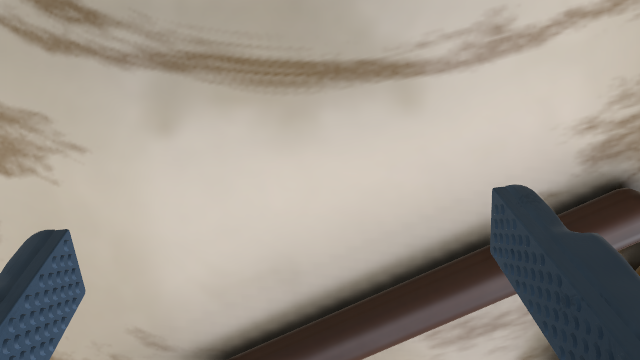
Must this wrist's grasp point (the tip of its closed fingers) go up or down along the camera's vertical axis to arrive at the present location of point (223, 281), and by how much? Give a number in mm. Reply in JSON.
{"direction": "down", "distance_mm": 25}

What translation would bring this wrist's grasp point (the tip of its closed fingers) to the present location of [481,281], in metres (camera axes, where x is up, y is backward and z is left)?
(-0.023, -0.069, -0.071)

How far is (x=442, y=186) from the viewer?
0.775ft

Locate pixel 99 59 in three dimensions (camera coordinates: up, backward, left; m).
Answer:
(0.042, -0.210, 0.077)

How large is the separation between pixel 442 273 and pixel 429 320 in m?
0.019

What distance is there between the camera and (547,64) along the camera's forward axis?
22.0cm

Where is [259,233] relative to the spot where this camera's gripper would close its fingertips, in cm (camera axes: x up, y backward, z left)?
(-0.5, -7.6, 1.5)

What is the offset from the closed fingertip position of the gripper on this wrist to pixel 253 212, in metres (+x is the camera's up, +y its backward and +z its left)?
(0.004, -0.073, 0.017)

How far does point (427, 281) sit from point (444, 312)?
0.044 feet

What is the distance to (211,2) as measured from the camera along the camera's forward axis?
205 mm

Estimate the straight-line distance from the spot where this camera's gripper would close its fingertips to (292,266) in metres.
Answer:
0.085

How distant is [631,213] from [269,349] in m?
0.149

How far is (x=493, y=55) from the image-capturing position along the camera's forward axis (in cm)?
21.8

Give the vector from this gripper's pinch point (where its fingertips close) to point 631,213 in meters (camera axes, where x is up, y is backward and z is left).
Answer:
(0.004, -0.062, -0.125)

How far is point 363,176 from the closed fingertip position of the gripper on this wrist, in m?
0.077

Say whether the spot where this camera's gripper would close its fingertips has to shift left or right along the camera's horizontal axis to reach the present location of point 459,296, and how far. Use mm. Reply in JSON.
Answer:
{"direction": "right", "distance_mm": 63}

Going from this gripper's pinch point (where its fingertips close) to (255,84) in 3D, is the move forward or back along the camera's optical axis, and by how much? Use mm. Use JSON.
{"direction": "forward", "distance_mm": 54}

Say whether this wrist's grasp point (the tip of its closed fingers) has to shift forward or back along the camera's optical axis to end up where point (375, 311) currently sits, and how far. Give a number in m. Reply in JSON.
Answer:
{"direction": "forward", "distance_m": 0.076}

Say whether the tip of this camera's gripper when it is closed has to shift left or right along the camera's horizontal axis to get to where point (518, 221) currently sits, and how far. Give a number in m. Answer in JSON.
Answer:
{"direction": "right", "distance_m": 0.056}

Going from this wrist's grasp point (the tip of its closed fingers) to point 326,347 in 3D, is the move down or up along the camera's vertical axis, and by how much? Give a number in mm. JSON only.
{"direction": "down", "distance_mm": 50}
